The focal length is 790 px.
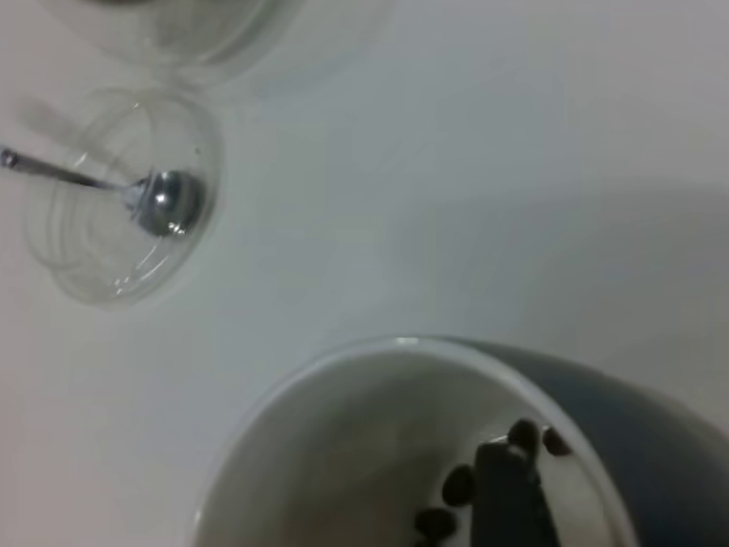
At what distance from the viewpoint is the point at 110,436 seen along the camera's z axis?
296 millimetres

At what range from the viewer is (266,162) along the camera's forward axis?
291 mm

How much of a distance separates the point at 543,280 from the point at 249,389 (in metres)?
0.107

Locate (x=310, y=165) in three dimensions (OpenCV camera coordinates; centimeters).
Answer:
(-1.9, -3.8, 27.9)

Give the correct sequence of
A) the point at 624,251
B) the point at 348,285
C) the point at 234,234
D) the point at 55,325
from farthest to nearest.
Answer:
the point at 55,325
the point at 234,234
the point at 348,285
the point at 624,251

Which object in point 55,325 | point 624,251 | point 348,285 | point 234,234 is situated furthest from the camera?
point 55,325

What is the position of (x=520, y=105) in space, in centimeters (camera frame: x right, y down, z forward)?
(4.6, -5.0, 23.9)

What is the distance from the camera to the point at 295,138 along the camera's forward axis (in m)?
0.287

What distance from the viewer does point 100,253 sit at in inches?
12.92

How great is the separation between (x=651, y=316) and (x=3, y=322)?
0.907 feet

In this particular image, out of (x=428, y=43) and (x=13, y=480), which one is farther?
(x=13, y=480)

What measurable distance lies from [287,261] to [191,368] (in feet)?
0.173

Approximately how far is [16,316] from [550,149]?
243mm

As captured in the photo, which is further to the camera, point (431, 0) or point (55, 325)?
point (55, 325)

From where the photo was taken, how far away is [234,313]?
0.918 feet

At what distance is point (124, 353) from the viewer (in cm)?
30.4

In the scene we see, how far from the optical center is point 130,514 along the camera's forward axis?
0.280 meters

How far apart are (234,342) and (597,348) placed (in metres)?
0.126

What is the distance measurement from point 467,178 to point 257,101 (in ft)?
0.328

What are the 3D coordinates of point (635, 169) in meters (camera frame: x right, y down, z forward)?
(0.072, -0.028, 0.214)

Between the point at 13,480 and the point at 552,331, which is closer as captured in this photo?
the point at 552,331

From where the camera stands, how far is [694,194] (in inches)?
8.07

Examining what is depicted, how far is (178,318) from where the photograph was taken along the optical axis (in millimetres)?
293
